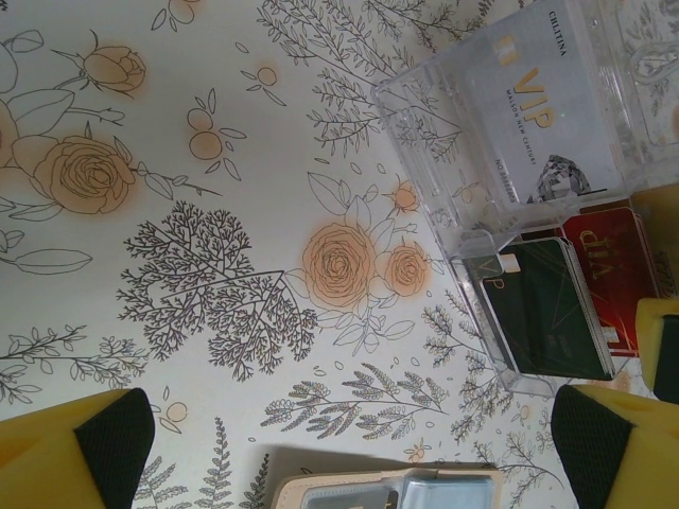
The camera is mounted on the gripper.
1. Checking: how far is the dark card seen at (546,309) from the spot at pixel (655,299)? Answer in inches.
I'd say 1.9 inches.
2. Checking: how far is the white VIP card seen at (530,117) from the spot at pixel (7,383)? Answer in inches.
I'd say 9.0 inches.
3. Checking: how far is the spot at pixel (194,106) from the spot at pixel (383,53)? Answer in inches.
I'd say 4.1 inches.
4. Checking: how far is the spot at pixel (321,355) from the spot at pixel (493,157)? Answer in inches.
I'd say 5.2 inches.
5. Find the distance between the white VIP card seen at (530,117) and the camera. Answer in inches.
Roughly 7.6 inches from the viewpoint.
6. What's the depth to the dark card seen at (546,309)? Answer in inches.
Roughly 8.6 inches.
